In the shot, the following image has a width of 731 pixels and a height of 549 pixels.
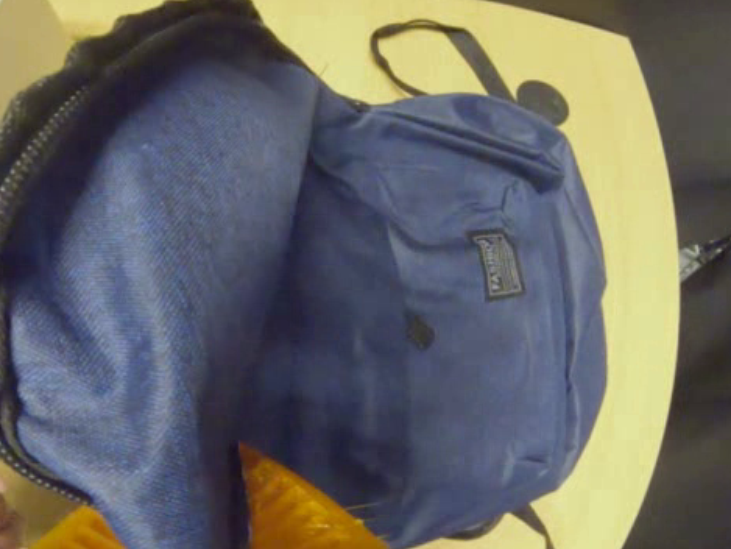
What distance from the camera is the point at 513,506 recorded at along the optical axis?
1.073 feet

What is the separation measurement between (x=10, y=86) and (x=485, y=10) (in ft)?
1.635

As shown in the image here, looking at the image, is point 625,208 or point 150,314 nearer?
point 150,314

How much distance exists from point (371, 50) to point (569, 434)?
0.421 meters

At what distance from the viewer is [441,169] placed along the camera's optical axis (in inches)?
14.04

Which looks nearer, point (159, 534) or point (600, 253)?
point (159, 534)

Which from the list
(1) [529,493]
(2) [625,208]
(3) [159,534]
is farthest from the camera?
(2) [625,208]

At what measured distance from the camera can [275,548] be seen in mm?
89

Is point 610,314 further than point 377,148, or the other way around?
point 610,314

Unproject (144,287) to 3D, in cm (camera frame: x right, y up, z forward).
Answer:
(-4.3, -0.3, 9.5)

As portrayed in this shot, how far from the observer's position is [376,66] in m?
0.476

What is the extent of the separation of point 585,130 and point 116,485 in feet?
1.738

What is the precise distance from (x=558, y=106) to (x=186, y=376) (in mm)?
505

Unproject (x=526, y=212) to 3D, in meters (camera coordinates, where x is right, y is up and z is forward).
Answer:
(0.123, 0.051, 0.371)

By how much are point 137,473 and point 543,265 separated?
339 mm

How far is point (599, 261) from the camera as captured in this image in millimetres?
369

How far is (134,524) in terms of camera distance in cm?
7.7

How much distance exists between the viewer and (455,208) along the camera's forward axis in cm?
36.1

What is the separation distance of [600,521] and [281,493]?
42.5 centimetres

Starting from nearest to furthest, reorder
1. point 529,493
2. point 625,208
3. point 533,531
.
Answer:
point 529,493 < point 533,531 < point 625,208

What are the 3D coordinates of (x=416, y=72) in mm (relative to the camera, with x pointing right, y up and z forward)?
(63, 223, 476)

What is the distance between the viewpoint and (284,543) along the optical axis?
91mm

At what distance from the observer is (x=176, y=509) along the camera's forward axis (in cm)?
8.2
